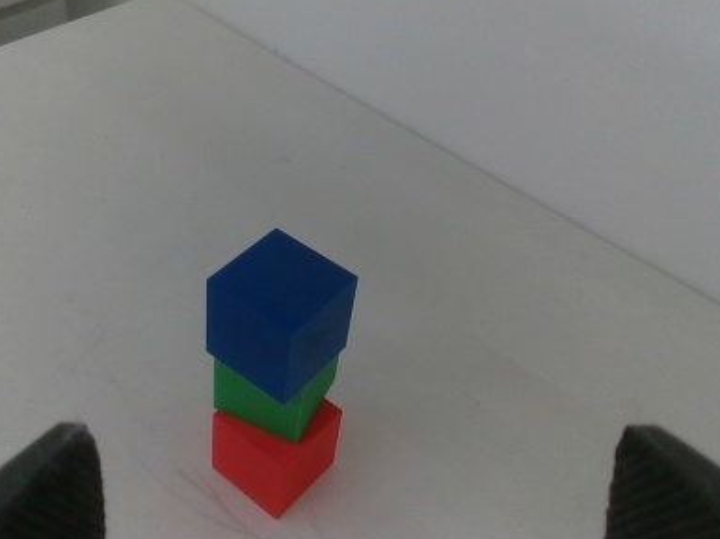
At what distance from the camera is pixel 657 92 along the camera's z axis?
1.923 feet

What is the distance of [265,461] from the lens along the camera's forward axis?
0.439 metres

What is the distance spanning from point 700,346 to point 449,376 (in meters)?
0.185

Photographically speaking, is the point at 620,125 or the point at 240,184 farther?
the point at 240,184

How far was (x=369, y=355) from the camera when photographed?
55.8 centimetres

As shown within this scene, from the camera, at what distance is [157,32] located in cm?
80.1

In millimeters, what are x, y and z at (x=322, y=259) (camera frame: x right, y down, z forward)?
(-18, -5, 404)

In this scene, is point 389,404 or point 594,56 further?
point 594,56

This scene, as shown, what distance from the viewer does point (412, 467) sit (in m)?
0.501

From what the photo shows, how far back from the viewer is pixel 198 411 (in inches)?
19.91

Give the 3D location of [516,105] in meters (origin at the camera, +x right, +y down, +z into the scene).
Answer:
(0.122, -0.129, 0.663)

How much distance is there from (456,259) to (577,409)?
0.145m

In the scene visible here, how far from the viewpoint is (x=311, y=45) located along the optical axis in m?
0.773

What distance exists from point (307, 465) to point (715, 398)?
0.941 feet

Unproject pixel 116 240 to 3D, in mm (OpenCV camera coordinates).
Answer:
(-176, -21, 599)

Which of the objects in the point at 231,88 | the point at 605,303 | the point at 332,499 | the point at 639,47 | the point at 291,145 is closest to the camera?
the point at 332,499

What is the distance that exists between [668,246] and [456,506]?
278mm

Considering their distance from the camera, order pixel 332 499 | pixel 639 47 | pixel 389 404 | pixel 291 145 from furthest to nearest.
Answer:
pixel 291 145 → pixel 639 47 → pixel 389 404 → pixel 332 499

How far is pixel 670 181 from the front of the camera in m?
0.611

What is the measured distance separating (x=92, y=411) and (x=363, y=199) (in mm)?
275

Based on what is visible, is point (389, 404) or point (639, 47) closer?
point (389, 404)

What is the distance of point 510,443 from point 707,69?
274 millimetres

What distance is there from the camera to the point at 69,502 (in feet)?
0.327
